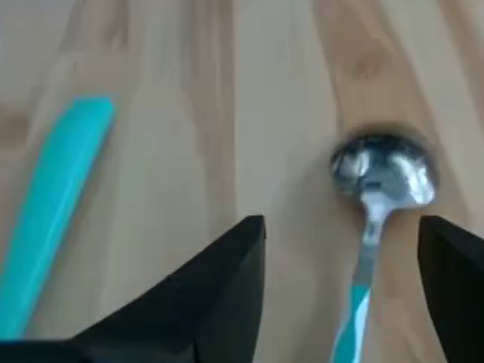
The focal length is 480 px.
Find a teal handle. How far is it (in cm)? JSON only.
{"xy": [78, 133], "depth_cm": 18.7}
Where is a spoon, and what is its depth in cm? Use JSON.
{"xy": [384, 170], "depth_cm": 16.8}
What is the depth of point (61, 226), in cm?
16.3
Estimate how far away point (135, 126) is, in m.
0.200
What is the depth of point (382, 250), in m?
0.165
